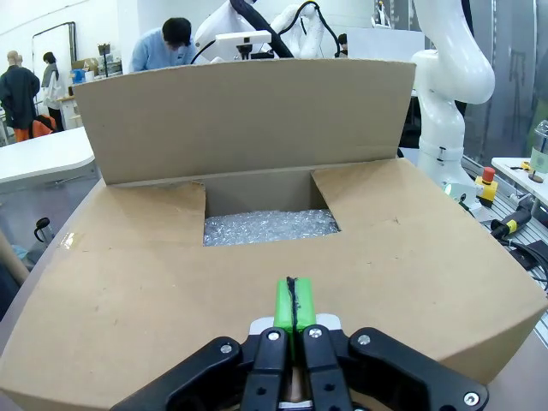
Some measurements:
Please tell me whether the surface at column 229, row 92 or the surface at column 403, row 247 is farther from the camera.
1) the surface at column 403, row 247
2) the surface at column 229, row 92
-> 2
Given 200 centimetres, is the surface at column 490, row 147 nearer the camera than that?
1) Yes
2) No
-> 2
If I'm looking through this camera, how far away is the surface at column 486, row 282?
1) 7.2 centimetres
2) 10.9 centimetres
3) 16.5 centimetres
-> 3
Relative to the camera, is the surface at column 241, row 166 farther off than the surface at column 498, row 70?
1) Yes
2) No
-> 2
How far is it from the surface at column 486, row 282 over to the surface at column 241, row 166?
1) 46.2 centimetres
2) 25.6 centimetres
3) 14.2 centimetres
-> 2
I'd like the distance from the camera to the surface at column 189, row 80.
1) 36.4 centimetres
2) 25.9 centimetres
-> 2
